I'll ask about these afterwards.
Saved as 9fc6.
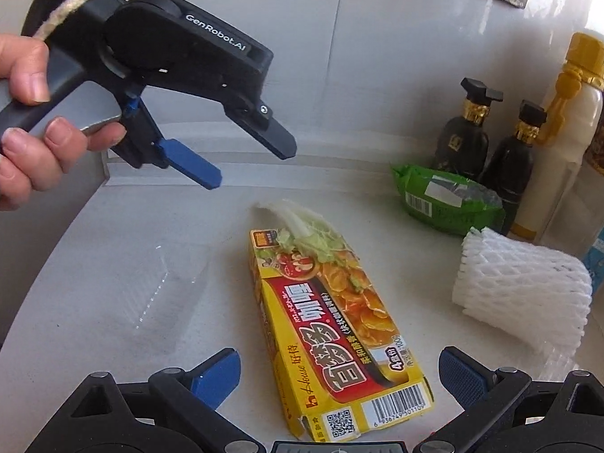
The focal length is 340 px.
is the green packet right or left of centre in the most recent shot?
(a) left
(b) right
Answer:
b
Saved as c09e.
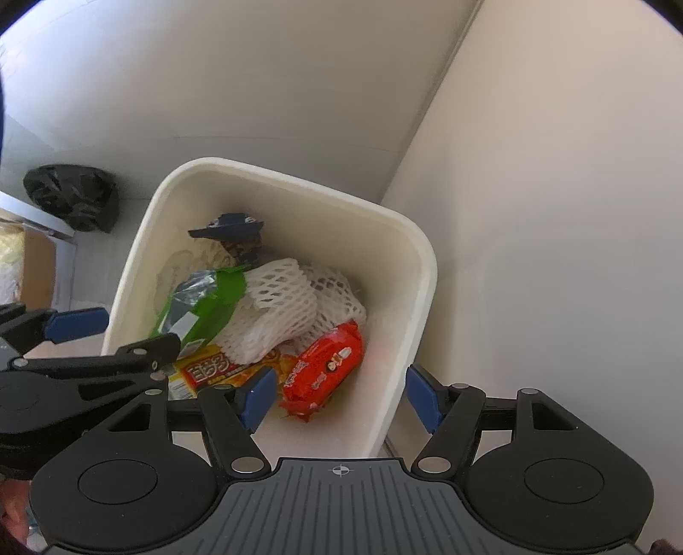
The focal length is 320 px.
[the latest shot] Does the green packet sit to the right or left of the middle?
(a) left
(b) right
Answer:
a
